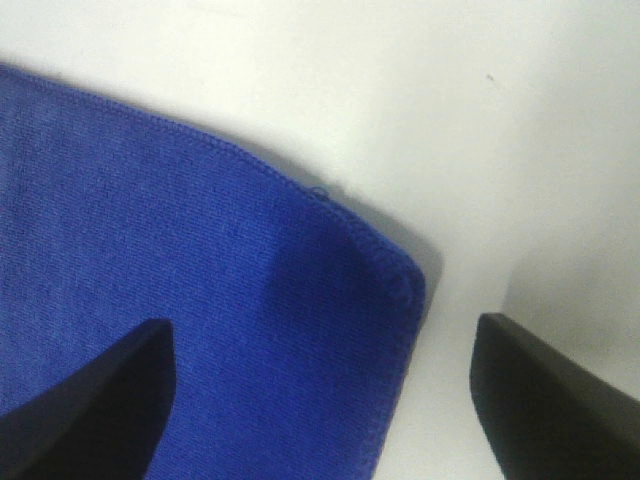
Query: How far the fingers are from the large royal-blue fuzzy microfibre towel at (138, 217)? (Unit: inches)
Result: About 3.7 in.
